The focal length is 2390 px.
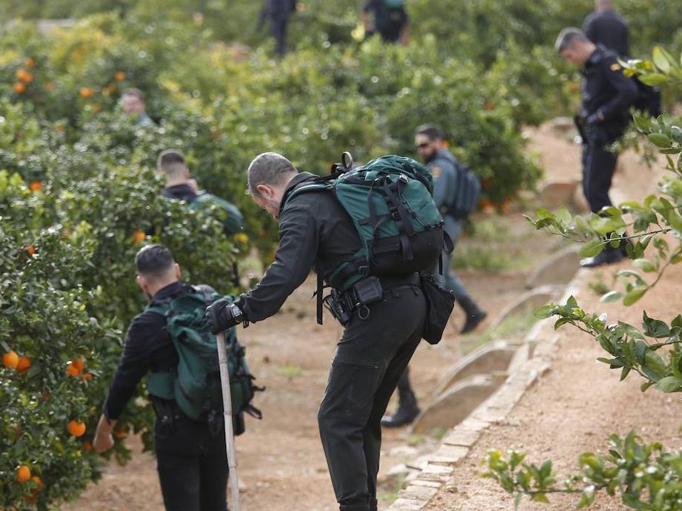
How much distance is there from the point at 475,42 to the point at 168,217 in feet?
72.8

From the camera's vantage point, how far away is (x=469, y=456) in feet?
42.2

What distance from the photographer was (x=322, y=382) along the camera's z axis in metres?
20.6

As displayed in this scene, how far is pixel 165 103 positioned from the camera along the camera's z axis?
2396cm

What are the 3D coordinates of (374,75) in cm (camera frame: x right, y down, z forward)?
(36, -196, 2601)

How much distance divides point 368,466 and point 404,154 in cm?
1292

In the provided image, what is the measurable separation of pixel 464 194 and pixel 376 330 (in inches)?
351

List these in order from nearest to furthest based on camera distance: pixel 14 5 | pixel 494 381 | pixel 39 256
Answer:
1. pixel 39 256
2. pixel 494 381
3. pixel 14 5

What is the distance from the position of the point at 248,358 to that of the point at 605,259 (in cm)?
409

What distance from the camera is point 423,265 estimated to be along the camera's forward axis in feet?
32.0

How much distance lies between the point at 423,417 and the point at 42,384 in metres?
6.40

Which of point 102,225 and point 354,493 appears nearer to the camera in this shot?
point 354,493

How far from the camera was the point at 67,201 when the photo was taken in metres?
14.2

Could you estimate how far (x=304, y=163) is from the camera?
22024 millimetres

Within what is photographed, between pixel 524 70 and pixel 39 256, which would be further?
pixel 524 70

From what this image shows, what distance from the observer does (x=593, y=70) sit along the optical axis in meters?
18.1

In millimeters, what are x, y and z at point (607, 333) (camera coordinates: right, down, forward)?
(835, 244, 7501)

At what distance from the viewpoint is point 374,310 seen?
965 centimetres

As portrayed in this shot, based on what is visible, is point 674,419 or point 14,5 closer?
point 674,419

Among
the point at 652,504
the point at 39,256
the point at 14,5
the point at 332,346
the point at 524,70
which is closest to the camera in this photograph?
the point at 652,504

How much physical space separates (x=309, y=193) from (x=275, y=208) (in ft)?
1.45

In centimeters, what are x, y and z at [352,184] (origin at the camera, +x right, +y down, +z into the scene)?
(5, -29, 971)

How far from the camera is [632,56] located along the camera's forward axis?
102ft
